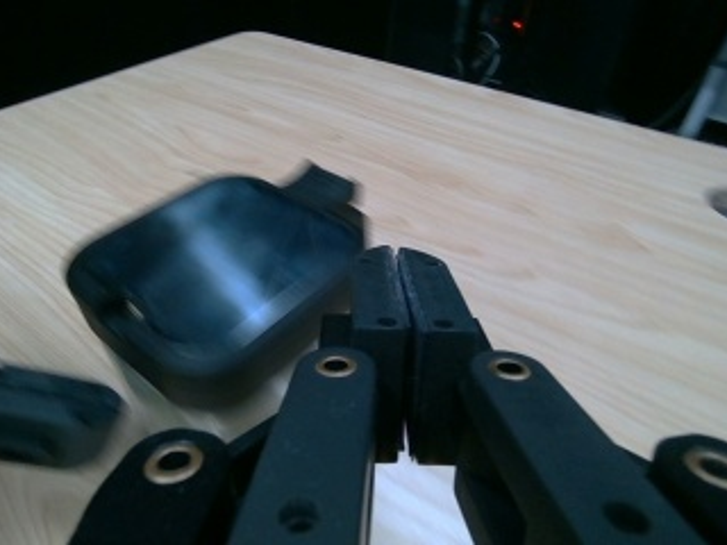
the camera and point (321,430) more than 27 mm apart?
yes
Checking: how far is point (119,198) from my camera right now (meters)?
around 0.330 m
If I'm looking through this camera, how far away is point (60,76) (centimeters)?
around 74.0 cm
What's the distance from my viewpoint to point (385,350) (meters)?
around 0.080 m
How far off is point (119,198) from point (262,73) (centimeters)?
around 24.1 cm
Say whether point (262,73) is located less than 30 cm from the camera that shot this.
no
